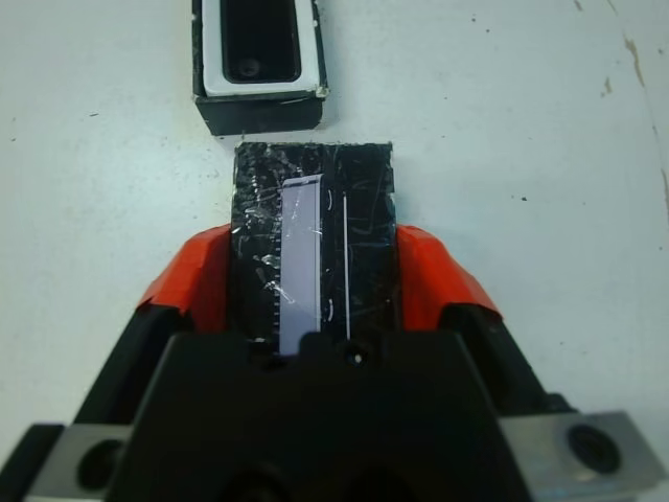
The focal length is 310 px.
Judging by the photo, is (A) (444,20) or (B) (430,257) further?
(A) (444,20)

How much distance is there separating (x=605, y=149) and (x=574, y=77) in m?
0.038

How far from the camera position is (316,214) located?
107 mm

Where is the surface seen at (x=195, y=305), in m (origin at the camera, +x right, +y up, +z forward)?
(-0.030, -0.011, 0.080)

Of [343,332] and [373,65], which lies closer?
[343,332]

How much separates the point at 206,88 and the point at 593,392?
185 mm

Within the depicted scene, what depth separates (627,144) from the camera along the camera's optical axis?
0.461ft

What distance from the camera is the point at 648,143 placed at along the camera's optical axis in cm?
14.1

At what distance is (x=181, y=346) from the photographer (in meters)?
0.057

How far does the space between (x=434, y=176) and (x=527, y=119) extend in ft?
0.174

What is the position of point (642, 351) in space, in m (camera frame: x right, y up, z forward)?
(0.132, -0.036, 0.123)

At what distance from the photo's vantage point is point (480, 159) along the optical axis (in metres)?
0.135

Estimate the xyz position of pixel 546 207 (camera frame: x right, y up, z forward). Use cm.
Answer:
(9.8, 2.4, 13.3)

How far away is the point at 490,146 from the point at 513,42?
2.35 inches

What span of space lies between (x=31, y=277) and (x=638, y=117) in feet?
0.887

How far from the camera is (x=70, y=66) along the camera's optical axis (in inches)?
5.27

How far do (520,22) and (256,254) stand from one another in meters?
0.173

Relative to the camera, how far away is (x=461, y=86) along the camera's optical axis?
0.142 metres

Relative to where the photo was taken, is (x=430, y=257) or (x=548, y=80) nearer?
(x=430, y=257)

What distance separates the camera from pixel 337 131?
135 mm

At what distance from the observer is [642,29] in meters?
0.154
